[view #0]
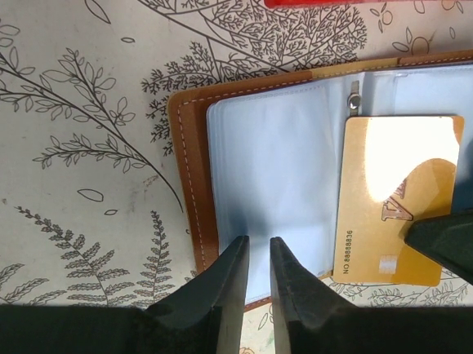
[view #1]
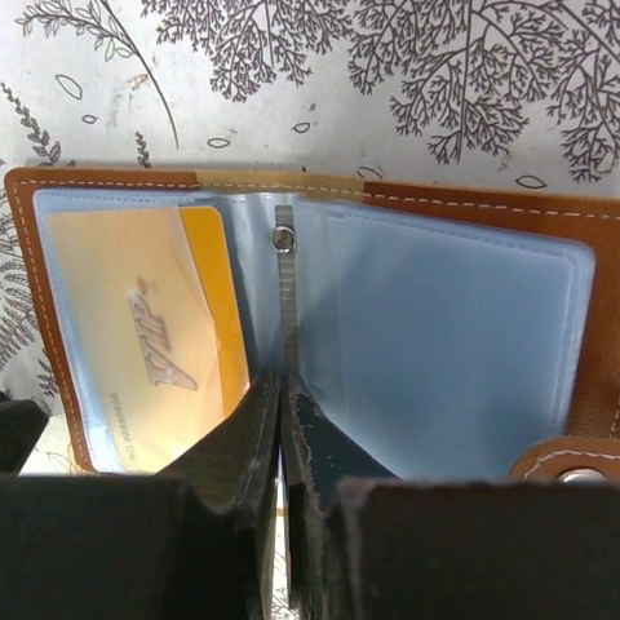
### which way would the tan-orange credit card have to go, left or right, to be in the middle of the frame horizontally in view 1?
right

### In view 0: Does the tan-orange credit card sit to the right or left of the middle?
right

